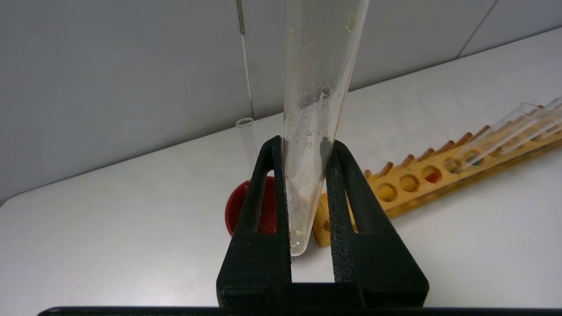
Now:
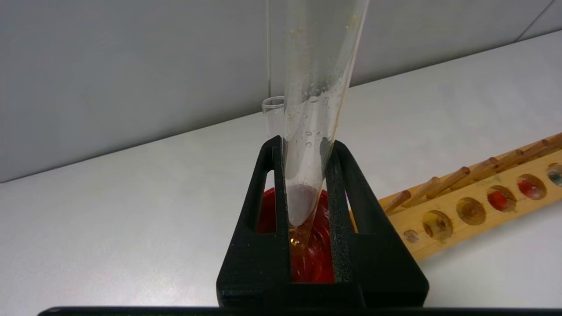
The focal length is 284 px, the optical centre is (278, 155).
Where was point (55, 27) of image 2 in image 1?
[96, 72]
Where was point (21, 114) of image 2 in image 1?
[67, 131]
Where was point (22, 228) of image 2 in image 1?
[66, 216]
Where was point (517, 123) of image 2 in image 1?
[451, 125]
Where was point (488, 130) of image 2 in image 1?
[427, 131]
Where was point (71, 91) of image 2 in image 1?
[102, 114]
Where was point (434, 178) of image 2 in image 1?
[367, 170]
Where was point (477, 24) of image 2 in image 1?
[417, 47]
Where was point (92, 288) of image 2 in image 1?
[121, 258]
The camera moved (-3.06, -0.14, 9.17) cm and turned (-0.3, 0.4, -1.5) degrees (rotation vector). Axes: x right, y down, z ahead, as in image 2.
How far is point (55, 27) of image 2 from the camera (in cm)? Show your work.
Same point in image 1: (96, 72)
Lens distortion: small
Without the rotation = (96, 72) rotated by (0.3, -0.4, 1.5) degrees = (95, 65)
Parallax in x = 95 - 55 = 40 px
Pixels from centre = 95 - 278 = -183 px
Depth = (focal length · move right - pixels from centre · move ahead) / parallax = (284 · (-3.06) - (-183) · 9.17) / 40 = (-869.04 - (-1678.11)) / 40 = 809.07 / 40 = 20.2 cm
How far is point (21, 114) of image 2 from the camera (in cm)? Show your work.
Same point in image 1: (67, 131)
Lens distortion: small
Without the rotation = (67, 131) rotated by (0.3, -0.4, 1.5) degrees = (65, 124)
Parallax in x = 65 - 21 = 44 px
Pixels from centre = 65 - 278 = -213 px
Depth = (focal length · move right - pixels from centre · move ahead) / parallax = (284 · (-3.06) - (-213) · 9.17) / 44 = (-869.04 - (-1953.21)) / 44 = 1084.17 / 44 = 24.6 cm
